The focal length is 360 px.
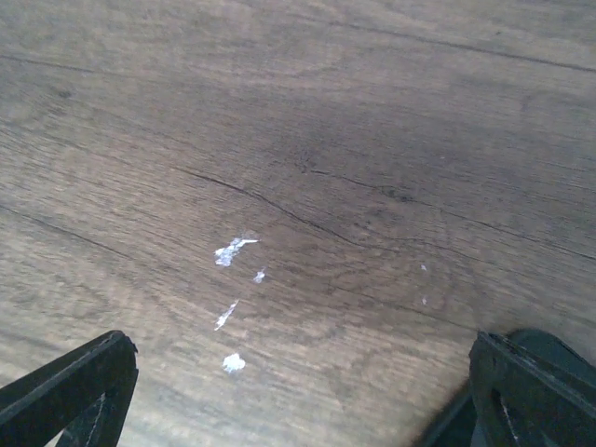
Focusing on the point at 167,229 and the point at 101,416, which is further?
the point at 167,229

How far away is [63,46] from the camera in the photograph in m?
0.182

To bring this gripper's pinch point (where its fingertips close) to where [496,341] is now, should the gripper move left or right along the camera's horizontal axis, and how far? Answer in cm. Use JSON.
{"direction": "right", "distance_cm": 4.5}

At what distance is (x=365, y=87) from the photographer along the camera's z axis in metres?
0.162

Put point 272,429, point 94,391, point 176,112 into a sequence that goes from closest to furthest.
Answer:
point 94,391
point 272,429
point 176,112

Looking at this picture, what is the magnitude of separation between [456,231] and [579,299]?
0.169ft

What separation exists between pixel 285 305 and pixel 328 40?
0.401 feet

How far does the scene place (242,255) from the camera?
0.506 feet

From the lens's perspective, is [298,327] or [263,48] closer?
[298,327]

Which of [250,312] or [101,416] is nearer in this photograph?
[101,416]

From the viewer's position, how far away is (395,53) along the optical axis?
6.45 inches

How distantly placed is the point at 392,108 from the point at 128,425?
0.569 feet

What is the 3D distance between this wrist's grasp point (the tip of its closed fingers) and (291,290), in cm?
5.5

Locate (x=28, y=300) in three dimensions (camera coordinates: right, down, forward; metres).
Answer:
(-0.119, 0.034, 0.160)

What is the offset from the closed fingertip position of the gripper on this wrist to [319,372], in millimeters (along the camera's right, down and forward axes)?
(8, 25, 48)

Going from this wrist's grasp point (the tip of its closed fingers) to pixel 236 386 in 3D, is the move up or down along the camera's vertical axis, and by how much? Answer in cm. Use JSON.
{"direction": "down", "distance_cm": 3.1}

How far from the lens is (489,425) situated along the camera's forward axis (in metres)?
0.085

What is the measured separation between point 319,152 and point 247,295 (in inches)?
2.71

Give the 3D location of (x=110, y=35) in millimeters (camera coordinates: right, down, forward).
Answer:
(-93, -94, 181)

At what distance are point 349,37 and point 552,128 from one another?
0.096m

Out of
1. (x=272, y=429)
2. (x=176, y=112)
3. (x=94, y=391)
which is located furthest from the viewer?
(x=176, y=112)

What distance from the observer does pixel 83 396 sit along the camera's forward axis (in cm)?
7.4

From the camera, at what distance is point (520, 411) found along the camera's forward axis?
7.5cm

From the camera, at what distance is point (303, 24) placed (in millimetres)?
171

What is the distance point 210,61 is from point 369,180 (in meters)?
0.094

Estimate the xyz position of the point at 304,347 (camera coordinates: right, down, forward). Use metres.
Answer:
(0.003, 0.050, 0.145)

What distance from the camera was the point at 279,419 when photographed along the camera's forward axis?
0.464 feet
